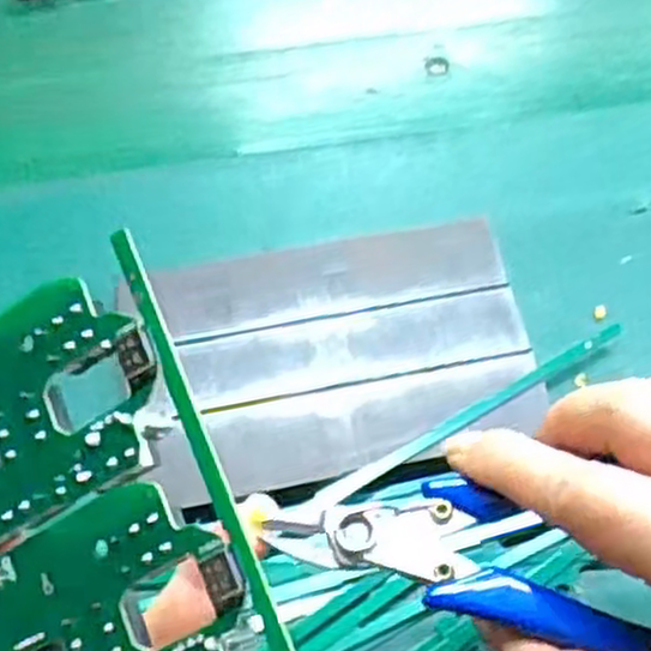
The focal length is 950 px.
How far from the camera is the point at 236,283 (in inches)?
14.56

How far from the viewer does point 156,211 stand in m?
0.393

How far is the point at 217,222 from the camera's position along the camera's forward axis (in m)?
0.390

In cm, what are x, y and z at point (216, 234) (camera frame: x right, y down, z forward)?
(-4.4, -3.6, 38.7)

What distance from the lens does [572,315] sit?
0.369m

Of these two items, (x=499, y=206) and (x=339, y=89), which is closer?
(x=499, y=206)

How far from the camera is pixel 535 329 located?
36.1 centimetres

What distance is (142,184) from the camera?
405 millimetres

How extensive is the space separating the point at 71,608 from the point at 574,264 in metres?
0.256

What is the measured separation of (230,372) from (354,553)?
0.128 meters

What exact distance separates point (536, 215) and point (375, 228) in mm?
68

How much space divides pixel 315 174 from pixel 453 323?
9.4 centimetres

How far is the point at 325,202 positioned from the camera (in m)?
0.395

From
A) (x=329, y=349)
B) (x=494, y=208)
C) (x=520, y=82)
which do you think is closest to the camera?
(x=329, y=349)

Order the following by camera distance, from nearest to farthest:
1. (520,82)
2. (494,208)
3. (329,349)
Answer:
(329,349), (494,208), (520,82)

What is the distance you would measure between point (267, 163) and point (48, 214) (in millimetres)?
93

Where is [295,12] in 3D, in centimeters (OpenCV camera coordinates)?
(-1.4, -15.4, 47.9)

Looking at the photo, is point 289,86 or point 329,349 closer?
point 329,349

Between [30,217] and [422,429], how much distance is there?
0.606ft

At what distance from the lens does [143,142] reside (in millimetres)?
425

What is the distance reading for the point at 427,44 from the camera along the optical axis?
1.503 feet

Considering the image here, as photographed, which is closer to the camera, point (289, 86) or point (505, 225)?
point (505, 225)

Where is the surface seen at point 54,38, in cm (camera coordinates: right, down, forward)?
(-12.9, -13.7, 46.9)
